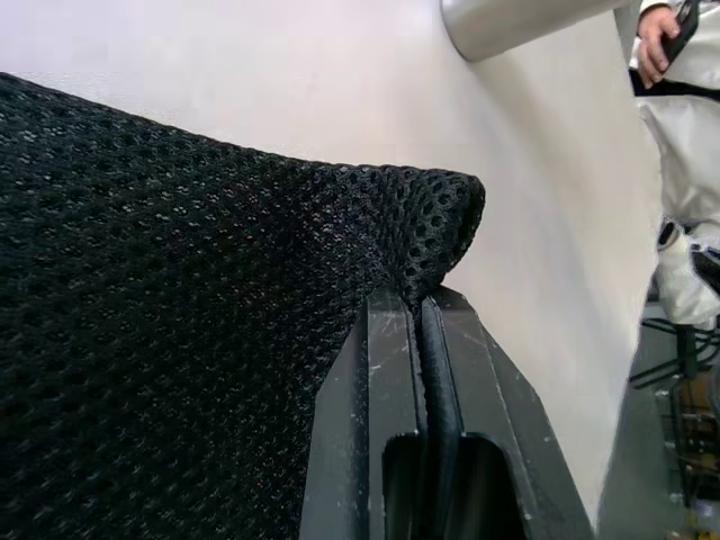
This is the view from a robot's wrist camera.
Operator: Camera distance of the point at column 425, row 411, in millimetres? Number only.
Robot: 60
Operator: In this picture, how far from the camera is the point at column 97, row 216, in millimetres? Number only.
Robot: 74
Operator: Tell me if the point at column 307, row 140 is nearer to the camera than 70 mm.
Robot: no
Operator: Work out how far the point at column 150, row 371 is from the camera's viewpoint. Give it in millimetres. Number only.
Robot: 77
